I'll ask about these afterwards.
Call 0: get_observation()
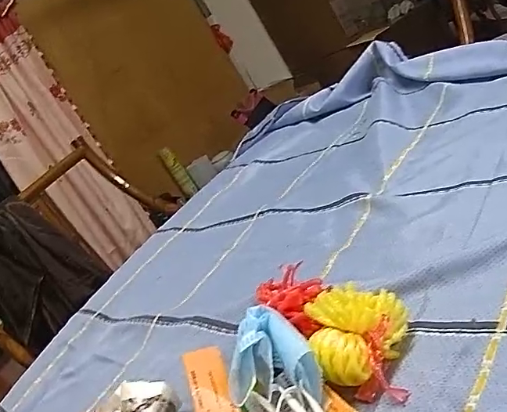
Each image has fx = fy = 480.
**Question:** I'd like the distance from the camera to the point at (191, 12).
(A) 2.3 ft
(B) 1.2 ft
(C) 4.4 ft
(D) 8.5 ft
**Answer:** (D)

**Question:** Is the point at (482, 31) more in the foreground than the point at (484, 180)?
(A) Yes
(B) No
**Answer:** (B)

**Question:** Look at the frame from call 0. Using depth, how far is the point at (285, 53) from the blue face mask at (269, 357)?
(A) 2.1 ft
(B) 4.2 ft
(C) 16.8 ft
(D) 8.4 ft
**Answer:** (D)

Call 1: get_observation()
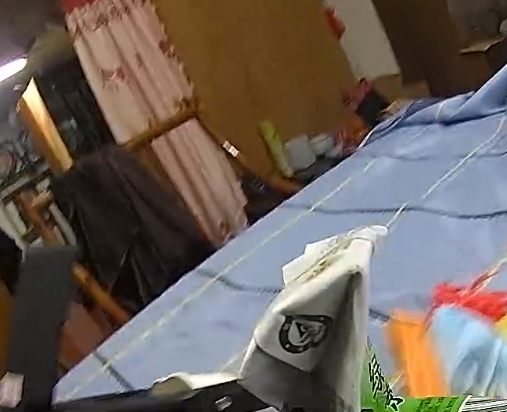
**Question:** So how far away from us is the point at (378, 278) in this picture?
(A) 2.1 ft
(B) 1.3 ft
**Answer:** (B)

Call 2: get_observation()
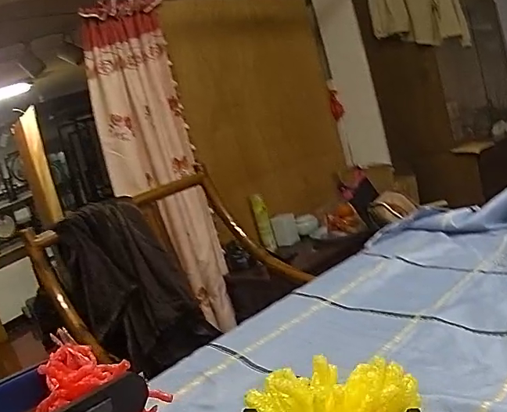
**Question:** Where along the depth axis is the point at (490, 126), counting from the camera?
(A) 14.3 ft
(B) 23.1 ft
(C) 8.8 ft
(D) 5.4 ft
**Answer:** (C)

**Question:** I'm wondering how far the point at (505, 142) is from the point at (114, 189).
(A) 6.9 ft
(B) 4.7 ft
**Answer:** (A)

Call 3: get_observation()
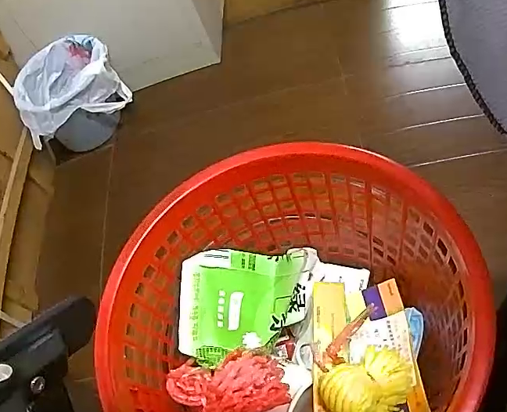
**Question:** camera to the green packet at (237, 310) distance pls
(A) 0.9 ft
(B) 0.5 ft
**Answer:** (A)

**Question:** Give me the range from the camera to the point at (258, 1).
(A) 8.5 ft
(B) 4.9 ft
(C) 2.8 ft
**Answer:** (B)

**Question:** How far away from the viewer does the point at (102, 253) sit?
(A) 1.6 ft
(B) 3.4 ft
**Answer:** (B)

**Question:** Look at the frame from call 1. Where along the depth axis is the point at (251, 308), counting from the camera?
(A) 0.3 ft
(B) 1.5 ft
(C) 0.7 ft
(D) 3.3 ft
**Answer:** (B)

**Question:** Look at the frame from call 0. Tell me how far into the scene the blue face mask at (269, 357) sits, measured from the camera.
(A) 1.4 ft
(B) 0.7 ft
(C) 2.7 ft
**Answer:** (B)

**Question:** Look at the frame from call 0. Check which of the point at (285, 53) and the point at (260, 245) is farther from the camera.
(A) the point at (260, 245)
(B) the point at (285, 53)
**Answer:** (B)

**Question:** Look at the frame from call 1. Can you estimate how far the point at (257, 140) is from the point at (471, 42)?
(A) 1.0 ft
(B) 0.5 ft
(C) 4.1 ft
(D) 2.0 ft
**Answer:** (C)

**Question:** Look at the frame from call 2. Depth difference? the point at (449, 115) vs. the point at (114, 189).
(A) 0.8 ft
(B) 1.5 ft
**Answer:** (B)

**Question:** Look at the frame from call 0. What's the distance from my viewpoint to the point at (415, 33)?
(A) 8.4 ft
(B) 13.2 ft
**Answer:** (A)

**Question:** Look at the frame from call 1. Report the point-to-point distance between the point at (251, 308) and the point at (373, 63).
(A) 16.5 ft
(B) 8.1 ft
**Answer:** (B)

